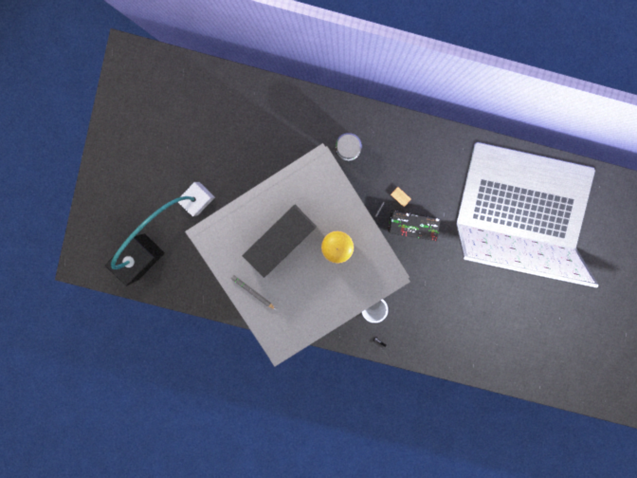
From the lens, the pencil seen at (252, 291) is about 1.20m away.
Taking depth into account, the spot at (507, 177) and the box seen at (279, 241) are 0.81m apart.
A straight line from the pencil seen at (252, 291) to the can seen at (348, 146) would be 0.54m long.
The segment joining the cup seen at (376, 312) and the spot at (476, 56) has a length of 0.77m.
